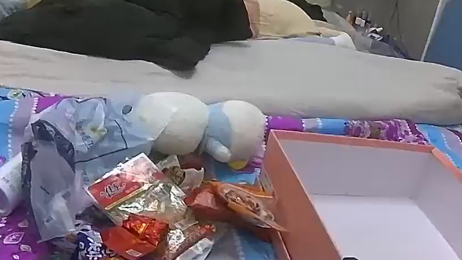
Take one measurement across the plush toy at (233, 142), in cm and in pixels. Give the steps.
True size ≈ 11.3 cm
Endpoints: (230, 166), (239, 100)
Size in pixels = √((239 − 230)² + (166 − 100)²) = 67 px
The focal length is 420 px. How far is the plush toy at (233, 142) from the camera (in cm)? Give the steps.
Distance from the camera = focal length × true size / size in pixels = 420 × 11.3 / 67 = 70.8 cm
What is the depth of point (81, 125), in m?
0.638
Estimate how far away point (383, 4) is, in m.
2.210
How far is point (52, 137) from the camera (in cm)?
48.9
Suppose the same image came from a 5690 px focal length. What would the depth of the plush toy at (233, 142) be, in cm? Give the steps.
Distance from the camera = focal length × true size / size in pixels = 5690 × 11.3 / 67 = 959.7 cm
